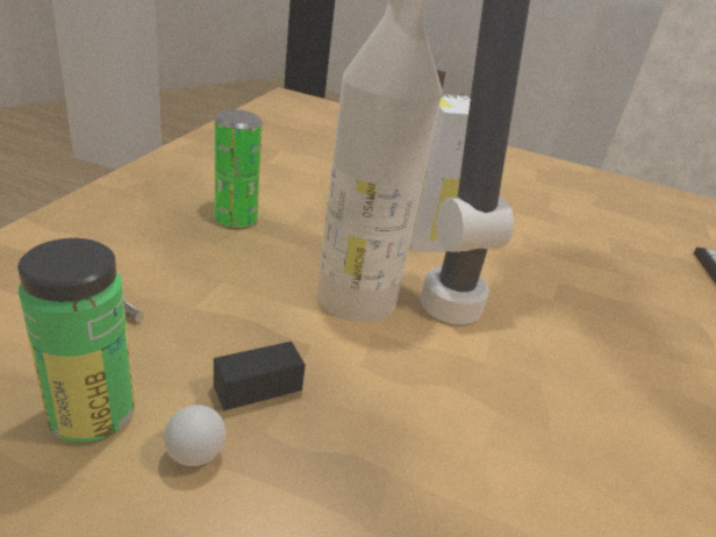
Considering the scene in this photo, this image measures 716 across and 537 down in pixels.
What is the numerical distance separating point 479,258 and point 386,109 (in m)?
0.191

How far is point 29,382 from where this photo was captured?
1.555 ft

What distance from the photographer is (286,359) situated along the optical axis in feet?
1.604

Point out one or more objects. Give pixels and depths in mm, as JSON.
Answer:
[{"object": "can", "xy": [236, 167], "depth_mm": 668}, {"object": "block", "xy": [257, 374], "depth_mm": 470}, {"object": "ball", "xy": [194, 435], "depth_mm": 406}, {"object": "bottle", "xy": [379, 164], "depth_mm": 502}]

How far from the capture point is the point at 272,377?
479 mm

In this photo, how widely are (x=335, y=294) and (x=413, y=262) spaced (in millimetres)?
156

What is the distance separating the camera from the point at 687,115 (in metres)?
2.143

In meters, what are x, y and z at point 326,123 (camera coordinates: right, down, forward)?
(-0.058, -0.266, 1.073)

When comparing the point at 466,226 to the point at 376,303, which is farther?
the point at 376,303

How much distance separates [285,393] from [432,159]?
0.323m

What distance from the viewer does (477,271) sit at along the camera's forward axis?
596 millimetres

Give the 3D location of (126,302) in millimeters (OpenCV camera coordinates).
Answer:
(-218, 32, 555)

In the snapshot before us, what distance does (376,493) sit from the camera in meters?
0.429

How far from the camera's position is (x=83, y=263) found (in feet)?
1.229

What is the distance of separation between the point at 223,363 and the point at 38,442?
140 mm

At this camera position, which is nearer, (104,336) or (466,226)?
(104,336)

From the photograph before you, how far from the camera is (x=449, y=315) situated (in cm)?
60.5
